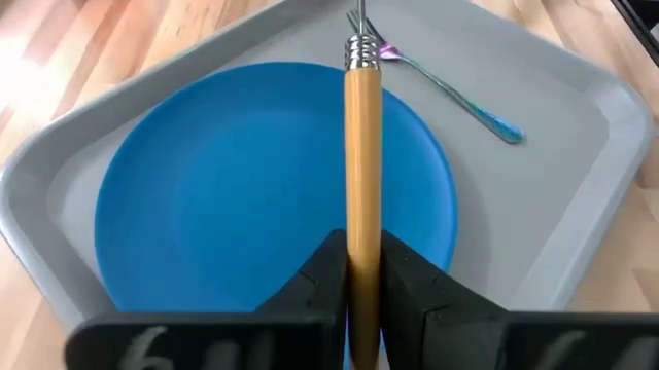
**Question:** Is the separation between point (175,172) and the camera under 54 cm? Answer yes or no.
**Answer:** Yes

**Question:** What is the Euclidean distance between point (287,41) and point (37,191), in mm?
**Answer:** 254 mm

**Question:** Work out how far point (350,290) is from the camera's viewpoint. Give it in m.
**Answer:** 0.086 m

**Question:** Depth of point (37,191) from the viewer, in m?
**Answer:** 0.238 m

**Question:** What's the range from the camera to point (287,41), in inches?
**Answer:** 13.7 in

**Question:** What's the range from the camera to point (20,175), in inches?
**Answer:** 9.2 in

